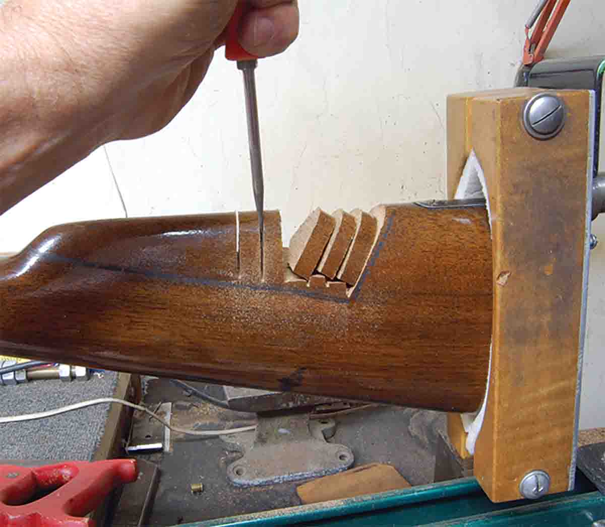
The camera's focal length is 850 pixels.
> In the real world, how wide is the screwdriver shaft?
6 mm
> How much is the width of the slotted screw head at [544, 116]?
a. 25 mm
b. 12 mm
a
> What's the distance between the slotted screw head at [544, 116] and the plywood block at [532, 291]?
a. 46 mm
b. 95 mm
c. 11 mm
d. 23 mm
b
